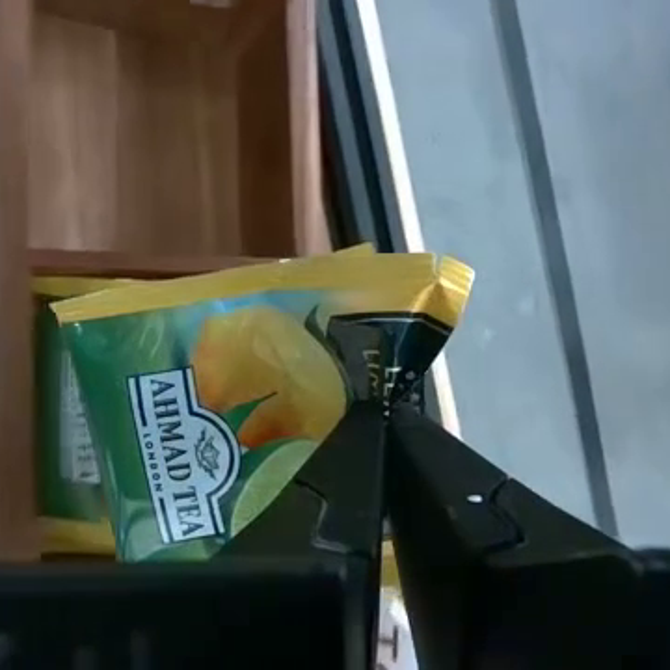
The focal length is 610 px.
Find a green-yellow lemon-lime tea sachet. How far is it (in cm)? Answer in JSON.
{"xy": [229, 356], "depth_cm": 10.7}
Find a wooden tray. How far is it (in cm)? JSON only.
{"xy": [159, 168], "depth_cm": 19.4}
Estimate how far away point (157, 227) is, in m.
0.19
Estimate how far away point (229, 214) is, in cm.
20.6
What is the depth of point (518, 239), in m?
1.41
